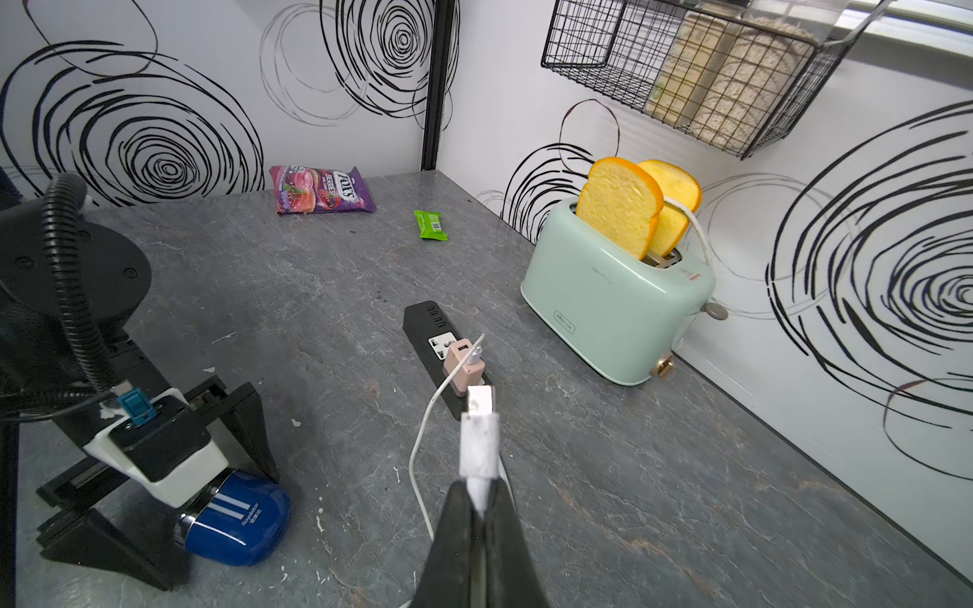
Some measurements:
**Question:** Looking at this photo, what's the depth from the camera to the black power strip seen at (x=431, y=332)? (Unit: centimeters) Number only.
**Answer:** 43.5

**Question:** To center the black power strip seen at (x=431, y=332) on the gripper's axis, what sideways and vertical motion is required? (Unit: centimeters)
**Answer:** 6.2 to the left, then 13.8 down

